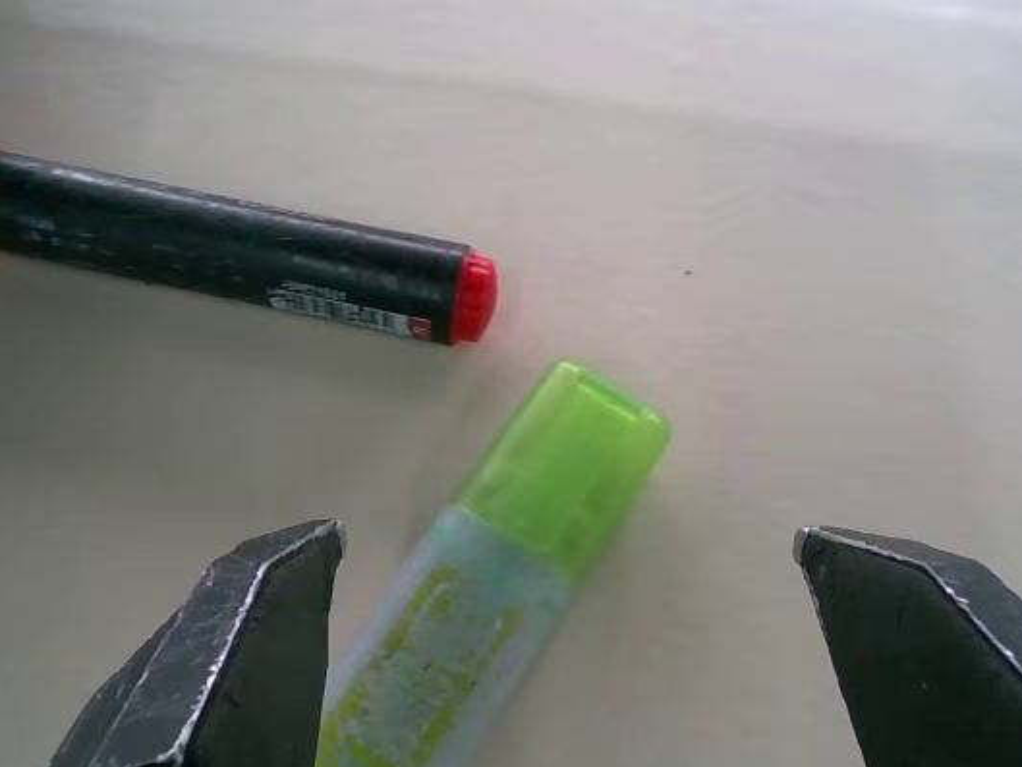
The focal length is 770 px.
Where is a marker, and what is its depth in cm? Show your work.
Location: (404, 284)
Edges: (186, 288), (205, 194)
Apparent size = sqrt((205 - 186)^2 + (288 - 194)^2) = 96 px
Actual size: about 1.7 cm
Depth = focal length * actual size / apparent size = 770 * 1.7 / 96 = 13.6 cm
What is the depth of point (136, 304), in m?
0.144
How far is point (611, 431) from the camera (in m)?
0.134
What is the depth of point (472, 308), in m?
0.139
